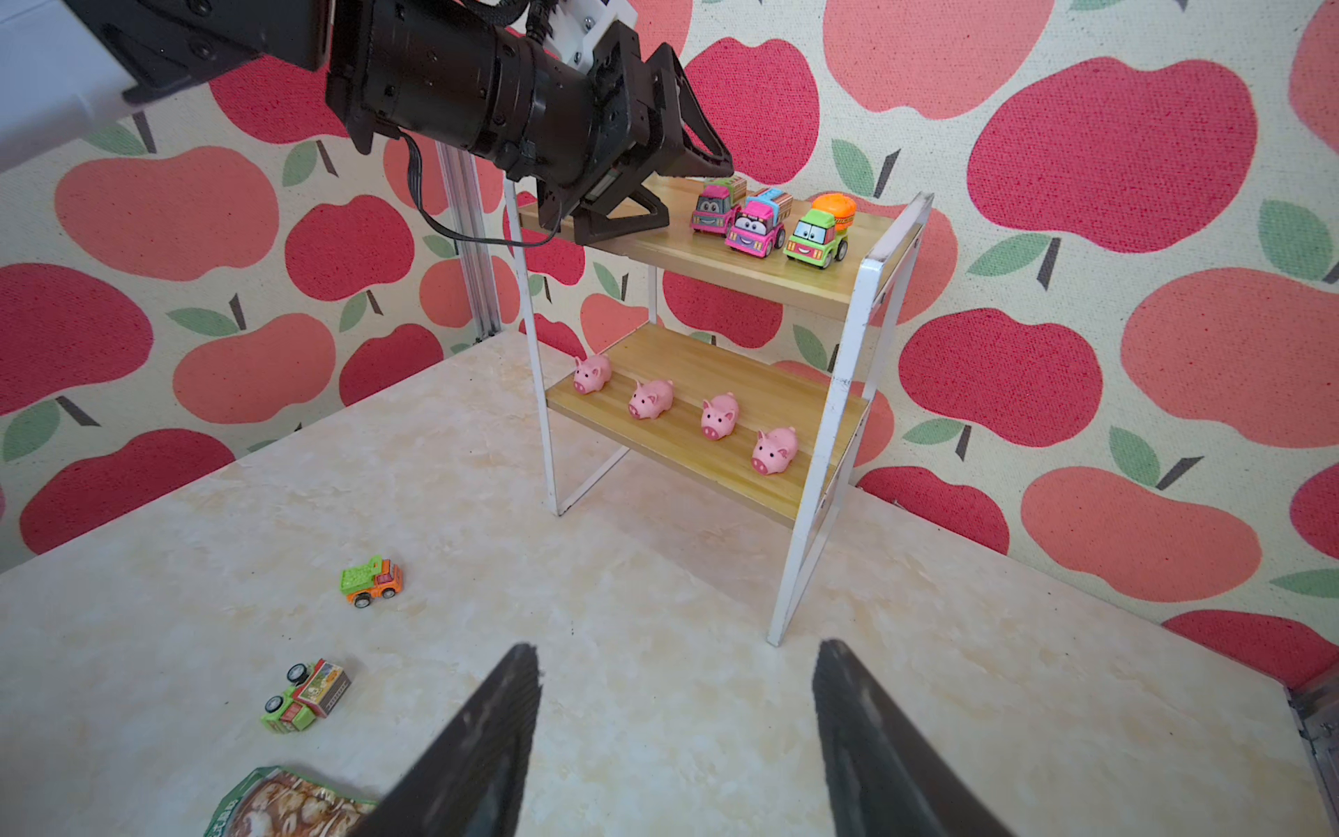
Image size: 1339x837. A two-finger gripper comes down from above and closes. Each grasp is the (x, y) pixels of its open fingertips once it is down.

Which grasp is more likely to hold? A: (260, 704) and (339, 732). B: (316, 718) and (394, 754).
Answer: A

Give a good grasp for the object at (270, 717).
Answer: [[257, 744], [356, 666]]

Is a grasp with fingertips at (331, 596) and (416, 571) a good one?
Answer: Yes

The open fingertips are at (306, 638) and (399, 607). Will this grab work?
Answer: No

